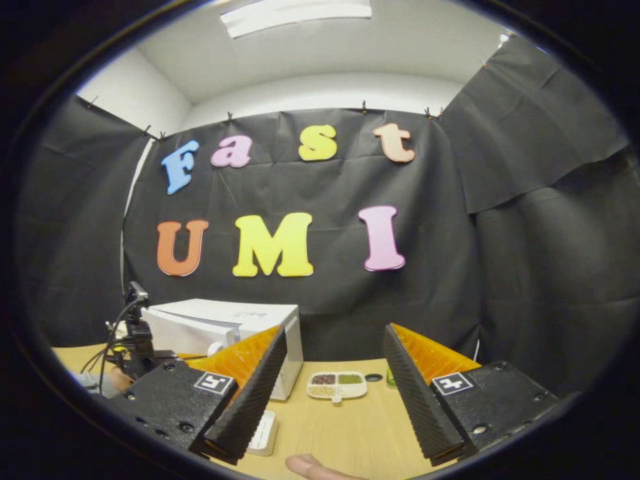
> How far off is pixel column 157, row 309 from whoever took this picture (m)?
That's 0.468 m.
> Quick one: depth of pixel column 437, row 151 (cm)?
86.6 cm from the camera.
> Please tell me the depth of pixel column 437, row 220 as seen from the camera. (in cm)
About 81.5 cm.
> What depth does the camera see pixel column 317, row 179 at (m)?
It's roughly 0.932 m from the lens.
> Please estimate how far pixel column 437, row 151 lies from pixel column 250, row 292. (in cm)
approx 116.0 cm
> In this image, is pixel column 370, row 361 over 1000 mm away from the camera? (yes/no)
No
